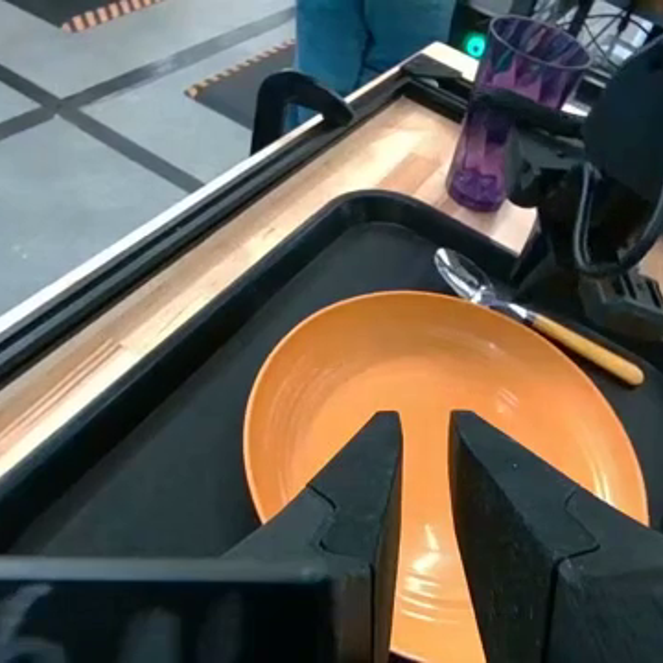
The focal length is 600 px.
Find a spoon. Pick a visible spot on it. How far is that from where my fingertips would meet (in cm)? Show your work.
Where the fingertips would meet: at (431, 441), depth ≈ 11.0 cm
Spoon: at (465, 277), depth ≈ 49.5 cm
Ahead = object depth - fingertip depth = 49.5 - 11.0 = 38.5 cm
Right of the fingertips ≈ 6.4 cm
Down from the fingertips ≈ -6.8 cm
Straight-line distance = √(ahead² + right² + down²) = √(38.5² + 6.4² + (-6.8)²) = 39.6 cm
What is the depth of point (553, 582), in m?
0.061
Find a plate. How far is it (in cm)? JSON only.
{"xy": [415, 352], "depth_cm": 43.0}
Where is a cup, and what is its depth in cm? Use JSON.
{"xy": [533, 63], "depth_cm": 48.0}
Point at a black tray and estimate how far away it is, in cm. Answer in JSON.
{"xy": [127, 488], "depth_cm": 32.7}
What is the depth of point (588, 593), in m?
0.054
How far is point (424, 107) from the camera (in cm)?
70.1
